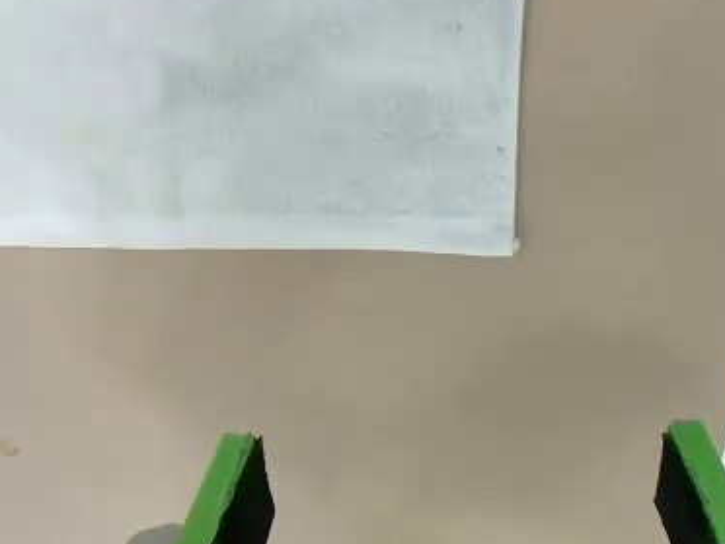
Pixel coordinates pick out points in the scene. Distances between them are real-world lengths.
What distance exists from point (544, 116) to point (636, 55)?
0.170ft

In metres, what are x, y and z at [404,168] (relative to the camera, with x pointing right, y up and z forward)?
(0.020, 0.050, 0.339)

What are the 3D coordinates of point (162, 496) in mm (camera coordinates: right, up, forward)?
(-142, -155, 467)

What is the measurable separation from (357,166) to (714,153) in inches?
6.85

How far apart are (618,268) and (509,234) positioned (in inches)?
2.31

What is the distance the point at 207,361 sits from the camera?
40.9 cm

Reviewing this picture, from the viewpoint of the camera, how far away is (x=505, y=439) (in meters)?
0.395

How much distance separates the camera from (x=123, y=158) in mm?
364

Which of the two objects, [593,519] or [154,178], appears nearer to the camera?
[154,178]

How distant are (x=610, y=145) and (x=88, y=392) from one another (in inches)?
13.80

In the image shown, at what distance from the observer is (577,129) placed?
1.035ft

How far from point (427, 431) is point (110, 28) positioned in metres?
0.282

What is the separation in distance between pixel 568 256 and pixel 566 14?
11.9 cm

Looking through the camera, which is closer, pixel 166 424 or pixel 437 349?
pixel 437 349

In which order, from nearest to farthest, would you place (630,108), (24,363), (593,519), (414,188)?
(630,108) → (414,188) → (593,519) → (24,363)

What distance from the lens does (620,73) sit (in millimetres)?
301

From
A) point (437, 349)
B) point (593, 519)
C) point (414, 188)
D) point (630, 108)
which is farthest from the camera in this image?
point (593, 519)

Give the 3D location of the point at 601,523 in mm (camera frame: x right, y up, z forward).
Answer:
(147, -161, 411)

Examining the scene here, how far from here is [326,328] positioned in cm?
38.5

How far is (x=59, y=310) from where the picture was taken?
1.365 ft

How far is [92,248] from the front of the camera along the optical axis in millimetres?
391

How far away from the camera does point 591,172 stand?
323mm
